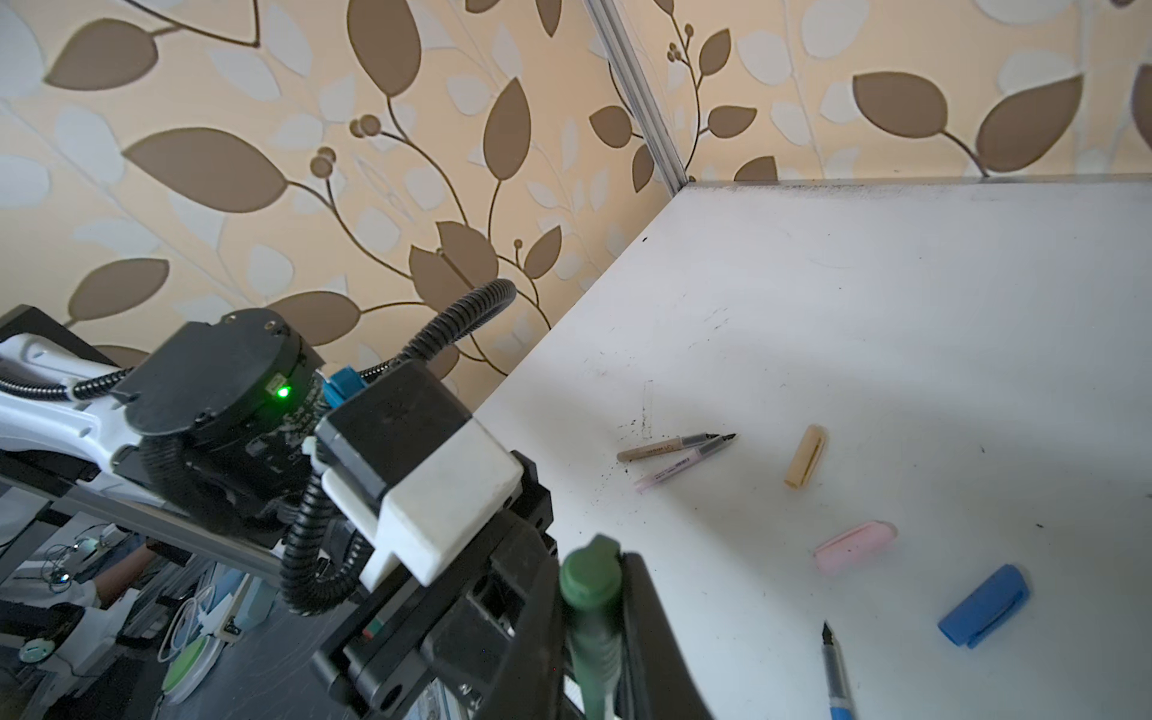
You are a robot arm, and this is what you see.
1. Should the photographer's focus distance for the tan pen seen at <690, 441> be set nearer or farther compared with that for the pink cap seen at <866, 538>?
farther
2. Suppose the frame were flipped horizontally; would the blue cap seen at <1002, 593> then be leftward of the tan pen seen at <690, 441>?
yes
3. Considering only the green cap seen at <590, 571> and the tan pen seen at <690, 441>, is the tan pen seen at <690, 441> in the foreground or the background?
the background
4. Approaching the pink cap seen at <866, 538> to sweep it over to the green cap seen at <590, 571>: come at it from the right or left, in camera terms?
right
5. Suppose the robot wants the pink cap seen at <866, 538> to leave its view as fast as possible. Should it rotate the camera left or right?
left
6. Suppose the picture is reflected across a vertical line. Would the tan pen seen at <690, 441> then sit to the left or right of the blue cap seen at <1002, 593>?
right
